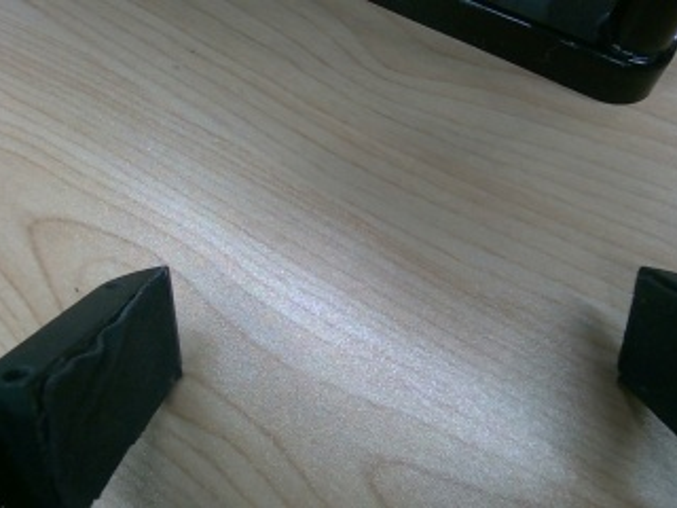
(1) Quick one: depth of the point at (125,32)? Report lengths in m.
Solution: 0.147 m or so.
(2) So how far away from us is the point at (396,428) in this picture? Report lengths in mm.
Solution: Maybe 90 mm.
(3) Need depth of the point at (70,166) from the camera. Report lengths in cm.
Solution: Close to 12.3 cm.
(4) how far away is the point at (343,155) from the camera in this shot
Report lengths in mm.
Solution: The point at (343,155) sits about 121 mm away.
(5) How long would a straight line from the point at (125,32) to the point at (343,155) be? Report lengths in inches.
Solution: Approximately 3.4 in.
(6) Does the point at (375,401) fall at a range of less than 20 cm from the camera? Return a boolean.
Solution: true
